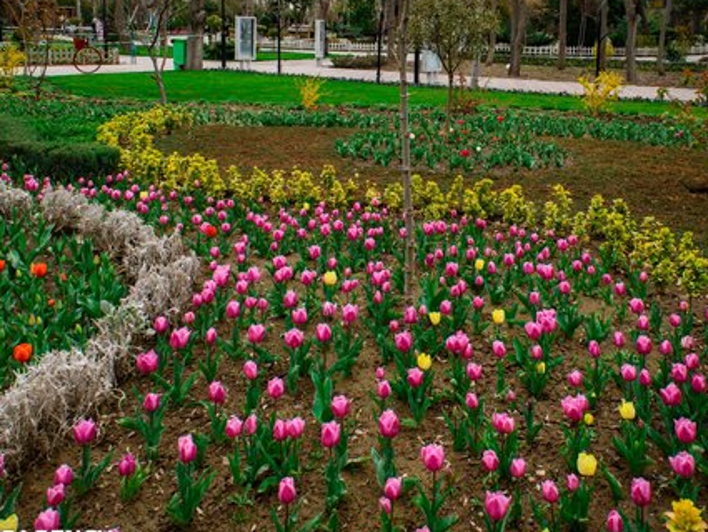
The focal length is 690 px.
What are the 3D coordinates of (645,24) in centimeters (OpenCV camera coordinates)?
(2072, -1722, 5077)

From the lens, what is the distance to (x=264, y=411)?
328cm

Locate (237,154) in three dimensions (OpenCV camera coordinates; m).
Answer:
(-1.66, -1.58, 9.78)

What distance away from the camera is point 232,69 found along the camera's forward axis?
1194 inches

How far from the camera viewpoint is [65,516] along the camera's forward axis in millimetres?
2288

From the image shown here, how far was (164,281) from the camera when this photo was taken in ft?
13.3

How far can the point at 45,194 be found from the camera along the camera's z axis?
5.85 m

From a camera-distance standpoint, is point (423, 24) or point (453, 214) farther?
point (423, 24)

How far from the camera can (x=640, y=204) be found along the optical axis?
767 cm

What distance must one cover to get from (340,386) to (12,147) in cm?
648

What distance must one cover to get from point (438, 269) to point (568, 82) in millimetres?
25865

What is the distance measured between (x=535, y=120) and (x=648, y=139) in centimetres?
205

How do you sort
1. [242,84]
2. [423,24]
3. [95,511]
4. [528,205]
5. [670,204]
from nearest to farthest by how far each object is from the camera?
[95,511]
[528,205]
[670,204]
[423,24]
[242,84]

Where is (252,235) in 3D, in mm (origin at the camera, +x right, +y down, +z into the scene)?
(-835, -245, 5644)

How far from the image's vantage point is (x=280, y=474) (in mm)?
2647

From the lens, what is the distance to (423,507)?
93.2 inches

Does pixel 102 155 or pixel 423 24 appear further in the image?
pixel 423 24

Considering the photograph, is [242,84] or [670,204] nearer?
[670,204]

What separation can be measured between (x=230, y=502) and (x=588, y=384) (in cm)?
180

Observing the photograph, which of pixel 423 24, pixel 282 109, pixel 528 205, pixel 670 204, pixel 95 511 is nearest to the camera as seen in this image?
pixel 95 511

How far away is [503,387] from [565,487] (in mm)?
680

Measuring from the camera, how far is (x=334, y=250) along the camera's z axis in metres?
5.37

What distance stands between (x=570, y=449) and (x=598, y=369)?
857 mm
